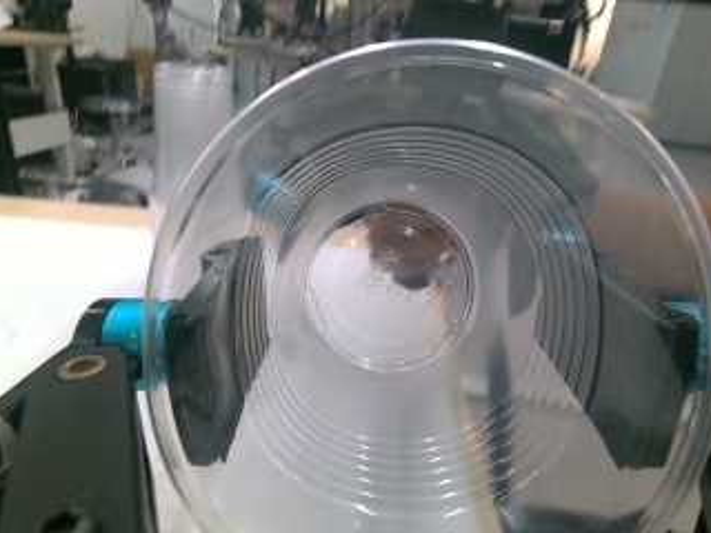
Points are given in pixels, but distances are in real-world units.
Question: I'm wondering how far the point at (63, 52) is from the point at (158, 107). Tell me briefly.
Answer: Close to 2.87 m.

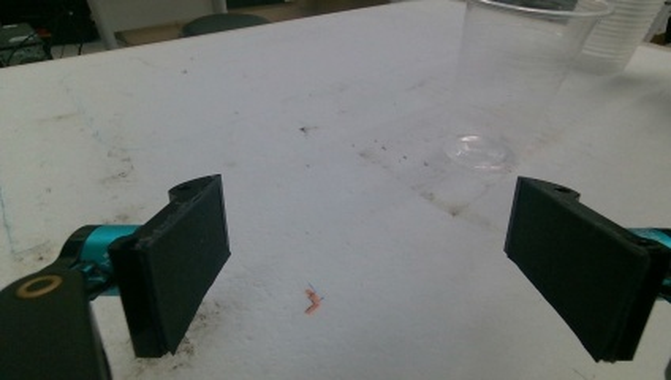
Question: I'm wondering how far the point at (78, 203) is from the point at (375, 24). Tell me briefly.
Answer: Close to 0.43 m.

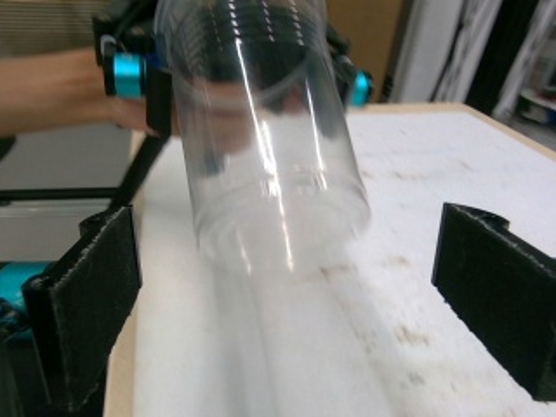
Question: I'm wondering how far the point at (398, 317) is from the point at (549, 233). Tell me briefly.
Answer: Close to 0.20 m.

